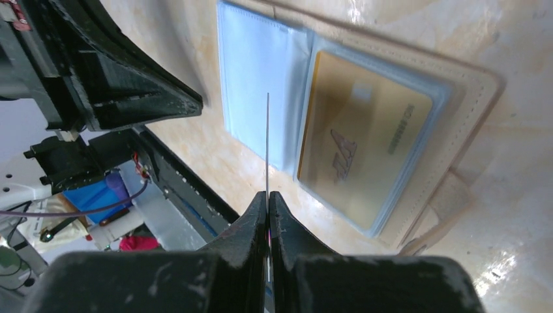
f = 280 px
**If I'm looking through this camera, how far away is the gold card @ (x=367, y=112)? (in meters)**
0.127 meters

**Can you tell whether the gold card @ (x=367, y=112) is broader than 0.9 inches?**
Yes

